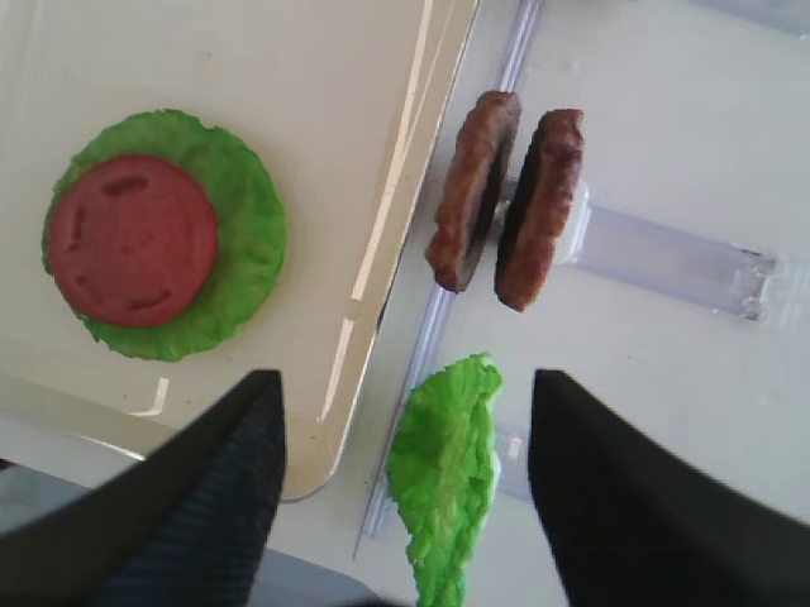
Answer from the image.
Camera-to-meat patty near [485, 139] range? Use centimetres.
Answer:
23.7 cm or so.
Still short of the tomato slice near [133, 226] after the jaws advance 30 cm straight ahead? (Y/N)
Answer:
N
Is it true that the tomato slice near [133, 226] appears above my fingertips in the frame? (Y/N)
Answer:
Y.
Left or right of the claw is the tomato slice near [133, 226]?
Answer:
The answer is left.
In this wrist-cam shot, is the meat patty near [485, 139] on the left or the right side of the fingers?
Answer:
Going by the photo, right.
